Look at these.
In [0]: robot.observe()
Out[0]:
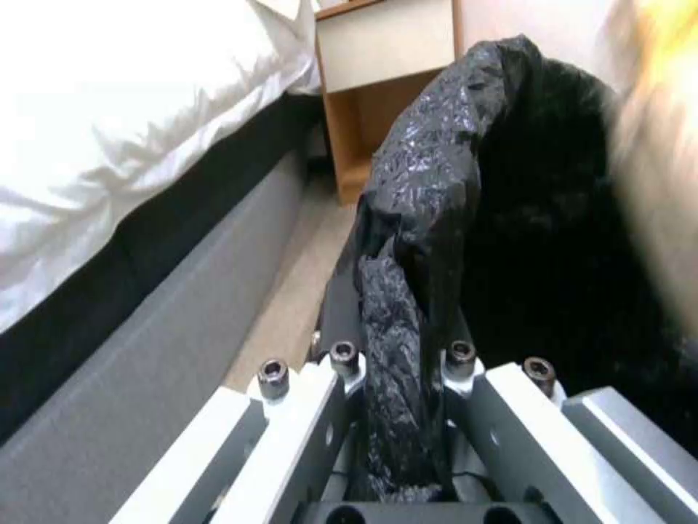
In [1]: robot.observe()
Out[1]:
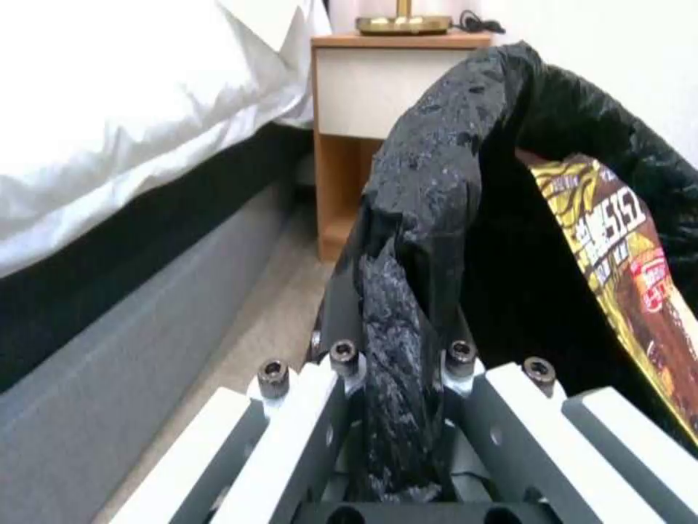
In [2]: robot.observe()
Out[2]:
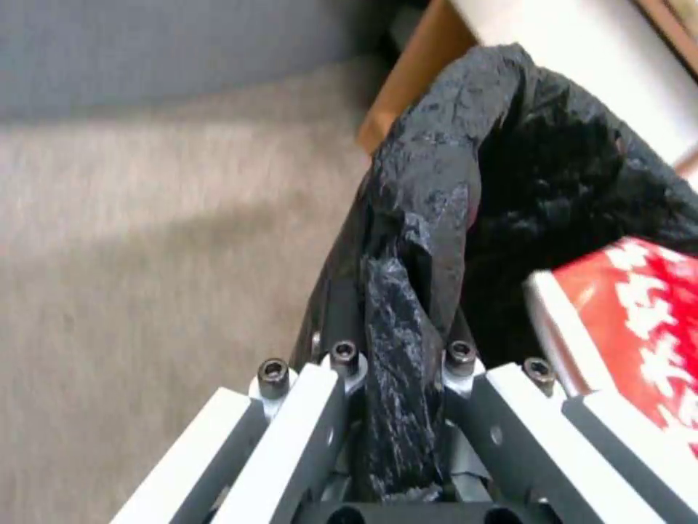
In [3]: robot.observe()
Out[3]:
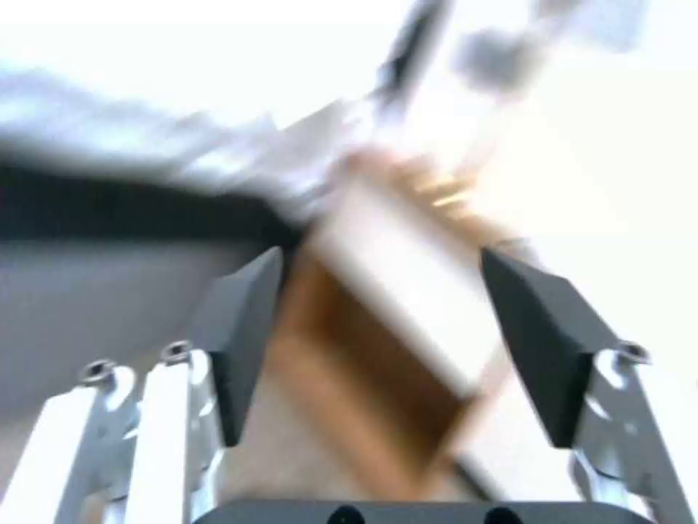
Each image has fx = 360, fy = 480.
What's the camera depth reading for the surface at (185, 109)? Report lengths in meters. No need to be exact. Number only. 0.37
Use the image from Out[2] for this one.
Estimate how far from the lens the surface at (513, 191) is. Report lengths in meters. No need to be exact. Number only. 0.18
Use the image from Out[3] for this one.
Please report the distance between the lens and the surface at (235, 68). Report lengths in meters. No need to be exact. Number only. 0.42
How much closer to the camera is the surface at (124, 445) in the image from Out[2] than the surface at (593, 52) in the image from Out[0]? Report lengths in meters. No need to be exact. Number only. 0.69
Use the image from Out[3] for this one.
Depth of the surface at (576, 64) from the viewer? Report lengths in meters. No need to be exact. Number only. 0.66
